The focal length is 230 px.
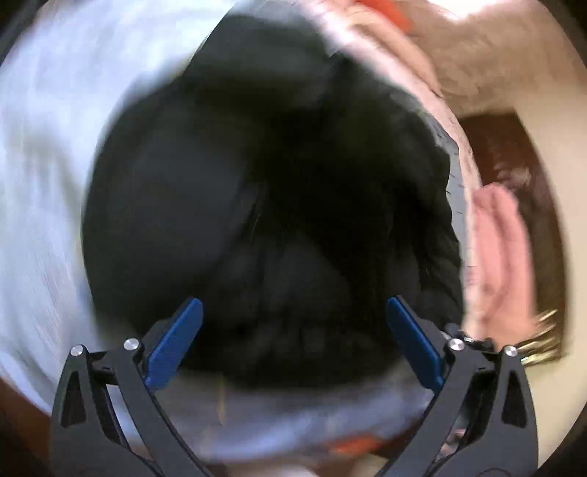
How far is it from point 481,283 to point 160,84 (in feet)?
3.46

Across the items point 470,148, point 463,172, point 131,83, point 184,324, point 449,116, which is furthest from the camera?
point 470,148

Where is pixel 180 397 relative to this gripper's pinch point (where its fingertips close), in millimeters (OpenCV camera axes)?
(-100, 111, 12)

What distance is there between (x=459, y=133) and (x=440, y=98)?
0.27 meters

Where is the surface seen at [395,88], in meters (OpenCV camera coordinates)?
(0.333, -0.475, 0.565)

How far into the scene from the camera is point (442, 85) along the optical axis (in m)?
1.02

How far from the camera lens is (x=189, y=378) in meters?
0.15

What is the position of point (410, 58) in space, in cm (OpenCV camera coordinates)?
(58.2, -87.0, 74.4)

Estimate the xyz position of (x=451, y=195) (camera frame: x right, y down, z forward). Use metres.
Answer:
(0.507, -0.124, 0.587)

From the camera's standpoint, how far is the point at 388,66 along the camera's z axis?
62.8 cm

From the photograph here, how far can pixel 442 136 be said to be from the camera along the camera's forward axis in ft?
2.21

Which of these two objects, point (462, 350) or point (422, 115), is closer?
point (462, 350)

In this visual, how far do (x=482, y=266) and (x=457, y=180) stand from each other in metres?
0.35

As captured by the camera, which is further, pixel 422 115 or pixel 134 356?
pixel 422 115

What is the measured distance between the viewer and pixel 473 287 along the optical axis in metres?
0.59

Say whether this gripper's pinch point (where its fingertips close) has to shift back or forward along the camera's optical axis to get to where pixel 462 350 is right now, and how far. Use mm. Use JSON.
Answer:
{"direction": "back", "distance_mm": 75}

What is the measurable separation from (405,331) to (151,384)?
0.11m

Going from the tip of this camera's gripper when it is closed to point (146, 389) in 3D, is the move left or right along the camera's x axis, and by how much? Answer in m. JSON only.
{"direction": "left", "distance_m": 0.042}

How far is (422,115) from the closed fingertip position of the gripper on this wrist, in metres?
0.81

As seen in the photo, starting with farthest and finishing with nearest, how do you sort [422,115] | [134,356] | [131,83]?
[422,115] → [131,83] → [134,356]

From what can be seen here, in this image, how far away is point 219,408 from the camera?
15.4 centimetres

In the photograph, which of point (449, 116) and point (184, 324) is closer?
point (184, 324)

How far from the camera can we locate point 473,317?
0.58m

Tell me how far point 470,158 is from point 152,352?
1.65 metres

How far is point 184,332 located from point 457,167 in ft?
3.29

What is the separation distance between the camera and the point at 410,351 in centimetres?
8.0

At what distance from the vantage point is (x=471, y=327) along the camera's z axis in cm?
56.7
